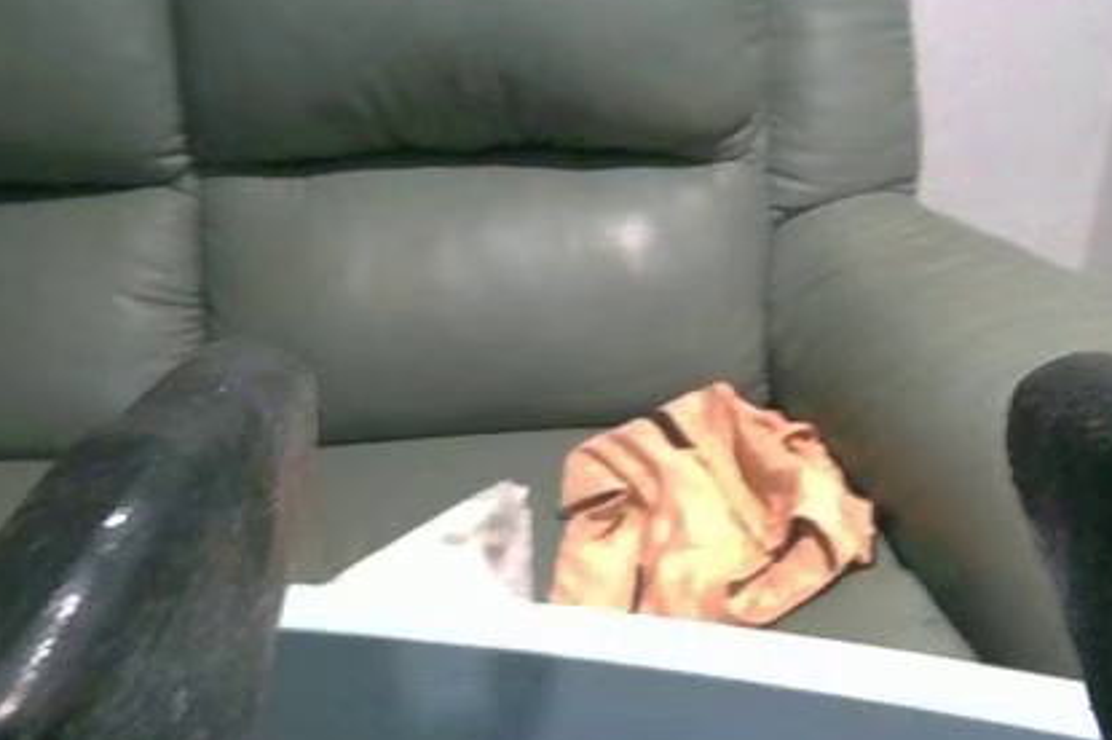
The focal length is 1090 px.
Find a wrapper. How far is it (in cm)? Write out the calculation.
Pixel: (698, 500)
Edges: (564, 485), (875, 521)
Size in the image = √((875 − 564)² + (521 − 485)²) = 313 px
True size ≈ 23.6 cm
Distance from the camera = focal length × true size / size in the image = 1090 × 23.6 / 313 = 82.2 cm
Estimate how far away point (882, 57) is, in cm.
104.2
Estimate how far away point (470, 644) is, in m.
0.41
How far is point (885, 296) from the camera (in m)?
0.89
